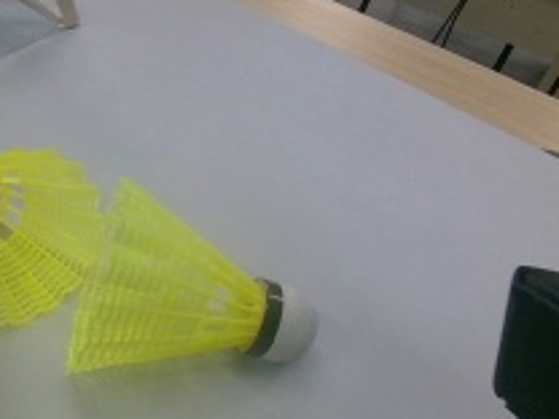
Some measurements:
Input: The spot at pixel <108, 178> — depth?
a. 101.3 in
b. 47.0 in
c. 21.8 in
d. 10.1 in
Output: d
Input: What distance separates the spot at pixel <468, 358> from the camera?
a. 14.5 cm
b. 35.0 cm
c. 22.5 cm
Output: c
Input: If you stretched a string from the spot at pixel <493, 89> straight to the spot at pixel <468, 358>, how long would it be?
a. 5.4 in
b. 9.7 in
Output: b
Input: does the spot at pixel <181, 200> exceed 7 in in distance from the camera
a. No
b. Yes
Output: b
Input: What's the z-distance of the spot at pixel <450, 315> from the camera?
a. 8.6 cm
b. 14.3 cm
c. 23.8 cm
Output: c
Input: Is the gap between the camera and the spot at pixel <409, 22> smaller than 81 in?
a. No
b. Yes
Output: b
